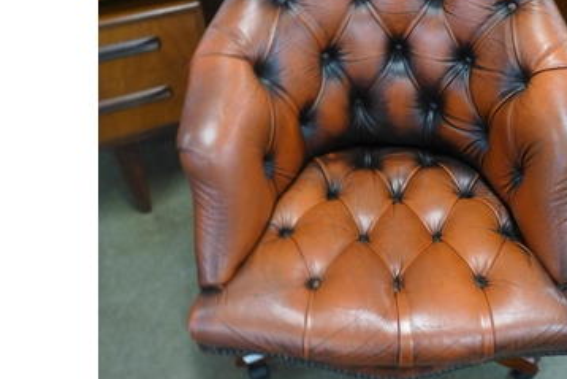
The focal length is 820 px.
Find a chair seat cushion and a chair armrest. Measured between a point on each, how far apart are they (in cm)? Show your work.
Chair seat cushion: pixel (391, 271), depth ≈ 141.2 cm
Chair armrest: pixel (232, 154), depth ≈ 134.9 cm
Gap in the image plane ≈ 33.1 cm
Depth gap = 141.2 - 134.9 = 6.3 cm
Total distance = √(gap in the image plane² + depth gap²) = √(33.1² + 6.3²) = 33.7 cm
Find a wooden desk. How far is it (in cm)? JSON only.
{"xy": [156, 11], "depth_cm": 168.8}
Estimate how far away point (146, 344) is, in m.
1.80
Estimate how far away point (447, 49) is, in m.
1.56
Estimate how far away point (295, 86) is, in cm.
150.0
